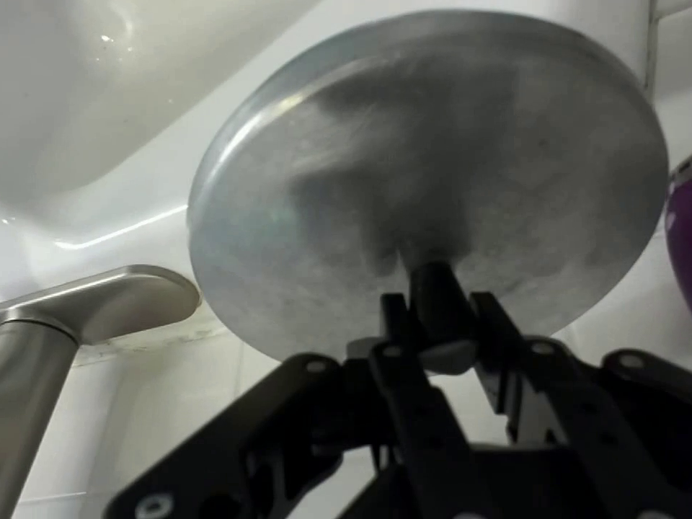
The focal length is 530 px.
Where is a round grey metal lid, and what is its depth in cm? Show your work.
Location: (449, 139)
Opposite edges: (189, 207), (665, 152)
Apparent size = sqrt((665 - 189)**2 + (207 - 152)**2) = 479 px
Real size ~ 14.0 cm
Distance = focal length * real size / apparent size = 530 * 14.0 / 479 = 15.5 cm
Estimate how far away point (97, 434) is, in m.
0.395
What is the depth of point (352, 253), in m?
0.171
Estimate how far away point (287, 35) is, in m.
0.354
